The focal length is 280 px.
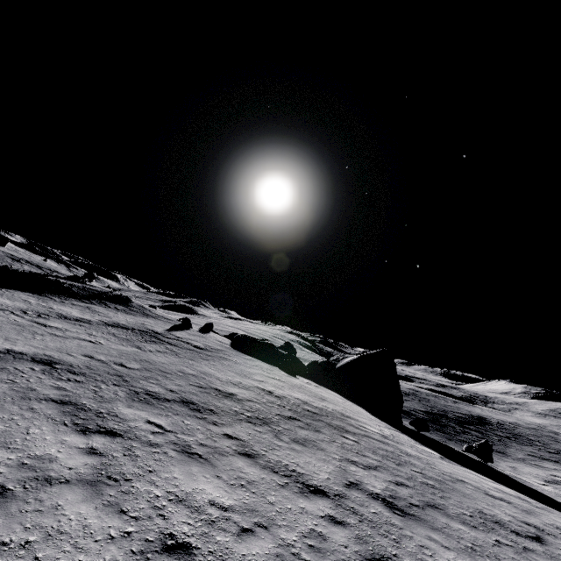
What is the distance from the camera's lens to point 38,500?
4746 mm

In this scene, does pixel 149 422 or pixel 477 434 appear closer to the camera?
pixel 149 422

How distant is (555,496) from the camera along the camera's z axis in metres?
15.3

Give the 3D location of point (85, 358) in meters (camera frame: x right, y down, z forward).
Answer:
(-9.39, 3.74, 13.51)

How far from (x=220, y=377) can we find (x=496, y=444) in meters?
52.4

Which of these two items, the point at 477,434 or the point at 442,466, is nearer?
the point at 442,466

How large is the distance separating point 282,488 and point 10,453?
6002 millimetres

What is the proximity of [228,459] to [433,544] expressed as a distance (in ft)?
17.5

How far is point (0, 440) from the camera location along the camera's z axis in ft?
19.5

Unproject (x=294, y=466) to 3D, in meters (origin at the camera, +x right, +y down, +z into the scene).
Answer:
(0.44, 5.65, 8.51)

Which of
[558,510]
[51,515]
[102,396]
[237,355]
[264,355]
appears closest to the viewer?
[51,515]

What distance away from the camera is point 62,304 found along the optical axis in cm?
2841

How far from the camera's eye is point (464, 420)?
54906 millimetres

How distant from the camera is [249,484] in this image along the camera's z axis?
22.9 ft

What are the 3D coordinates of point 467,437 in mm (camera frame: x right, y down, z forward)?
(30190, 25382, 45250)

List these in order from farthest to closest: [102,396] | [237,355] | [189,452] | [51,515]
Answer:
[237,355], [102,396], [189,452], [51,515]

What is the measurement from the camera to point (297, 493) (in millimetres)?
7164

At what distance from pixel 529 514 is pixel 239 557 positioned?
37.2 ft

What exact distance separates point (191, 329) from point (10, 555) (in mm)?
33339

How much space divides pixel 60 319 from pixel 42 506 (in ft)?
68.5

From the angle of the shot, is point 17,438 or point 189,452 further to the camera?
point 189,452

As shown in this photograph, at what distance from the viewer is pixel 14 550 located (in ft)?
12.6

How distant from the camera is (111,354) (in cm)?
1549
